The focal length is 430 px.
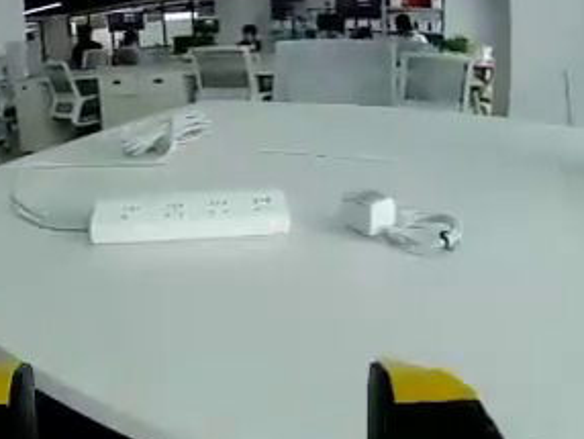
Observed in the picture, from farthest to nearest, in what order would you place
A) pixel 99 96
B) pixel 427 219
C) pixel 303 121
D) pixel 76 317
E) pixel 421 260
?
pixel 99 96 > pixel 303 121 > pixel 427 219 > pixel 421 260 > pixel 76 317

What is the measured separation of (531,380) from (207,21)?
5.317m

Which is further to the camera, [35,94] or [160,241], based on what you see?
[35,94]

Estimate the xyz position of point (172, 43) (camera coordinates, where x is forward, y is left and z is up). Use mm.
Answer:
(4633, 1353, 2072)

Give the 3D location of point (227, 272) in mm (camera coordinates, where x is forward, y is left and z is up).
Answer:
(371, 55, -46)

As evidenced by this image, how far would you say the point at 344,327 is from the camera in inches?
11.90

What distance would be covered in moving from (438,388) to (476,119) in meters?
1.113

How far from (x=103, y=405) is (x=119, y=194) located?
14.78 inches

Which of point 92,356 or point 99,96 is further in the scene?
point 99,96

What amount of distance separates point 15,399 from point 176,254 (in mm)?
324

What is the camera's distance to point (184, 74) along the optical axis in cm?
283.9

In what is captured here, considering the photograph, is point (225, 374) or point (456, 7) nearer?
point (225, 374)

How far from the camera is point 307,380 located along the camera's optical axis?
0.831ft

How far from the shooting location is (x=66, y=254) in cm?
38.6

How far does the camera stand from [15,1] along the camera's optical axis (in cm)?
388.0

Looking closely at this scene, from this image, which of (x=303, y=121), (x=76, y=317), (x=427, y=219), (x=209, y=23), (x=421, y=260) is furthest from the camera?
(x=209, y=23)

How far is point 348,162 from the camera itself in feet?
2.231

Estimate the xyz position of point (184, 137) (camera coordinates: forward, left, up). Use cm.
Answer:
(82.1, 21.0, 16.1)

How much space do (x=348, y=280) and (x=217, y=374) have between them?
0.484 ft

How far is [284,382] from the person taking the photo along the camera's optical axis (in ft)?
0.821

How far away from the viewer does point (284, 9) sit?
4.854 meters

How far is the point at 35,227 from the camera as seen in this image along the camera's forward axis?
0.440 meters

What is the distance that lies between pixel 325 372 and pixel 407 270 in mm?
150
